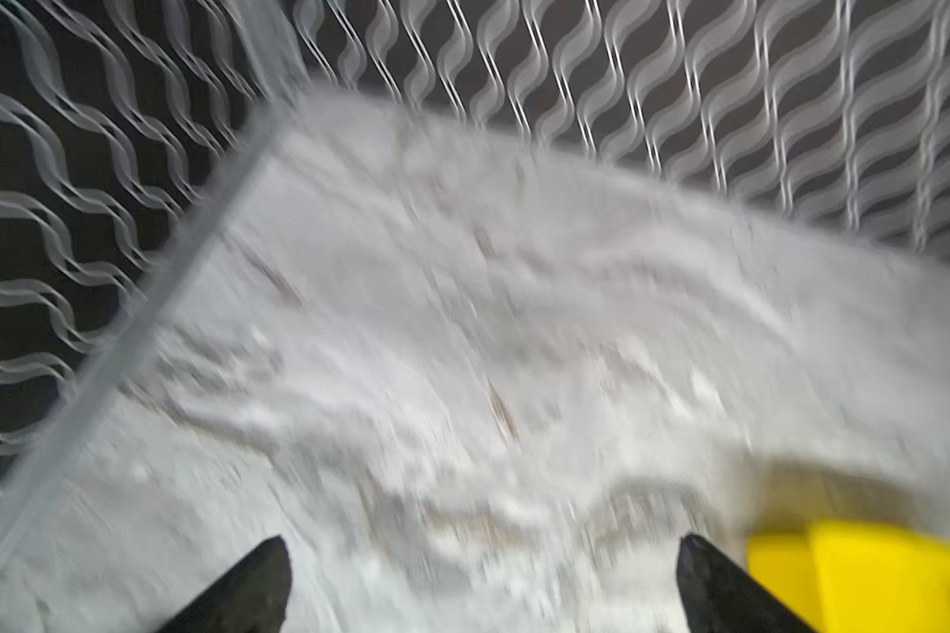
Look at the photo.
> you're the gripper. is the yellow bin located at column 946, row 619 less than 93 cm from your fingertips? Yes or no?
yes
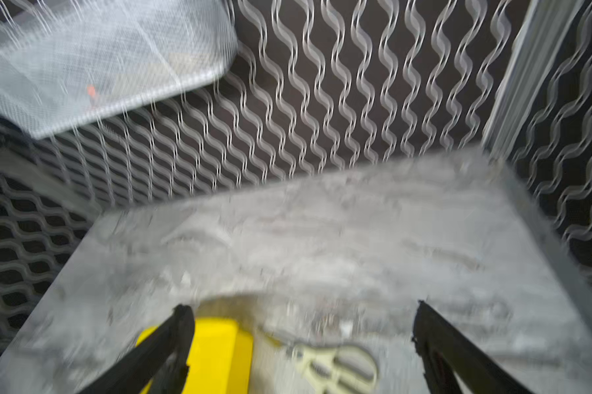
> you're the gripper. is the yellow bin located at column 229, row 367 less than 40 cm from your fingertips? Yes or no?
yes
